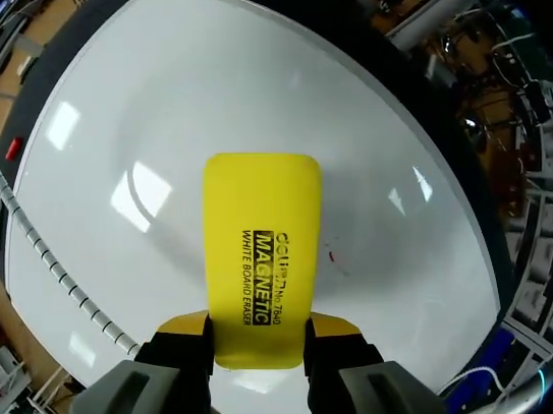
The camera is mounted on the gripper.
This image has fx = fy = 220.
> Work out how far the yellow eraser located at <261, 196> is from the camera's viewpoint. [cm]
7.9 cm
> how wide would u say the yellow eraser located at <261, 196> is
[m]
0.044 m
